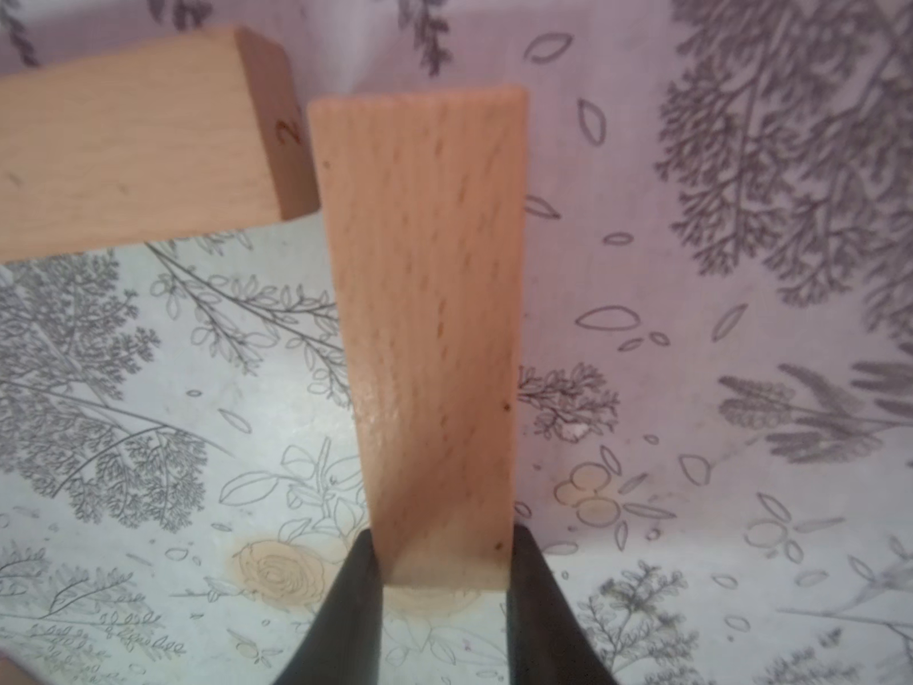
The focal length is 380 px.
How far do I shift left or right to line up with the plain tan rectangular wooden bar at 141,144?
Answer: 45 mm left, more or less.
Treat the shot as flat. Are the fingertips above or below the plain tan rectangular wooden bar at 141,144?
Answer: The fingertips appear below the plain tan rectangular wooden bar at 141,144 in the shot.
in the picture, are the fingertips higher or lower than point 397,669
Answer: In the picture, the fingertips appear higher than point 397,669.
